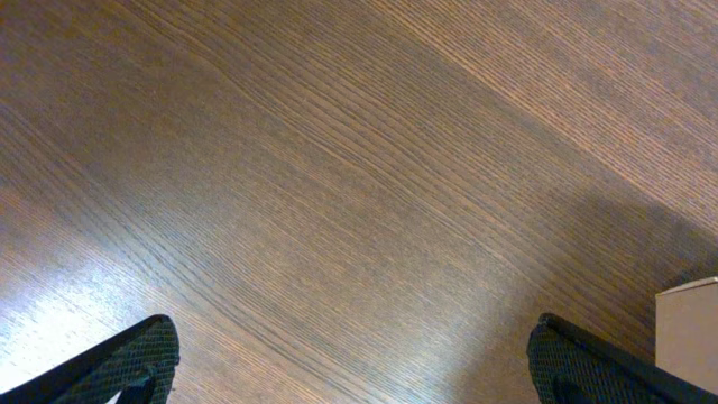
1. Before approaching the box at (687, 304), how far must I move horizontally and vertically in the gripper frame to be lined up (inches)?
8.6 in right; 3.7 in down
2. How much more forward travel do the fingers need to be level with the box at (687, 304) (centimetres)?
About 11.6 cm
